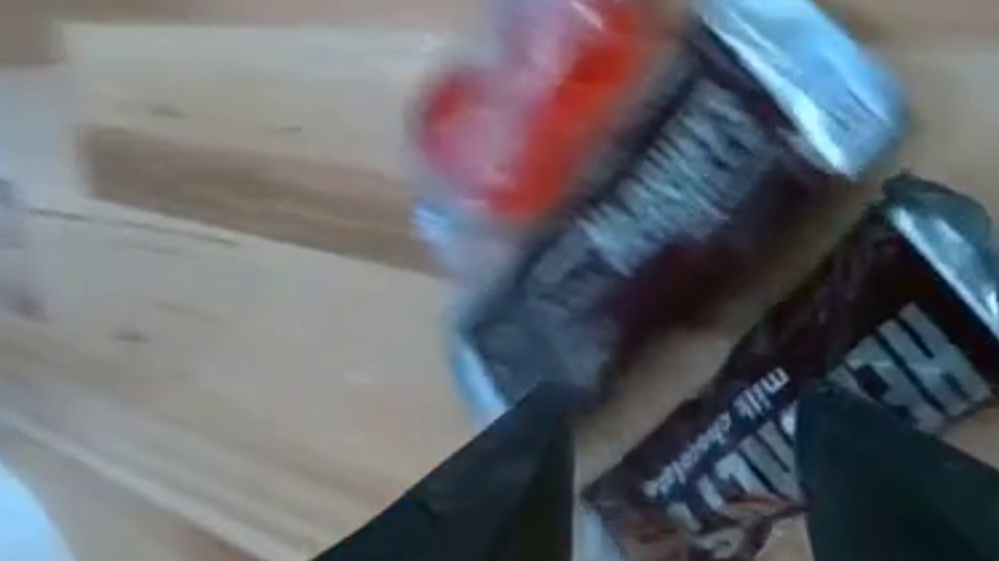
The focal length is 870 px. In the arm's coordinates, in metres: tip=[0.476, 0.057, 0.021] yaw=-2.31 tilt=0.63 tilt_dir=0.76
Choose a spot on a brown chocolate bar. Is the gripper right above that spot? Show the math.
Brown chocolate bar: pixel (925, 319)
Where the gripper would land: (752, 378)
Error right in the picture ≈ 0.021 m
Error up in the picture ≈ 0.014 m
Picture right, in the arm's axes = (cos(yaw), sin(yaw)) = (cos(-2.31), sin(-2.31)) = (-0.674, -0.739)
Picture up, in the arm's axes = (-sin(yaw), cos(yaw)) = (0.739, -0.674)
Move = error right × picture right + error up × picture up = 0.021 × (-0.674, -0.739) + 0.014 × (0.739, -0.674) = (-0.004, -0.025) m
Goal = tip + move = (0.476, 0.057) + (-0.004, -0.025) = (0.472, 0.032) m
Distance to move = √((-0.004)² + (-0.025)²) = 0.025 m
Lined up (within 0.02 m)? 0.025 ≥ 0.02, so no
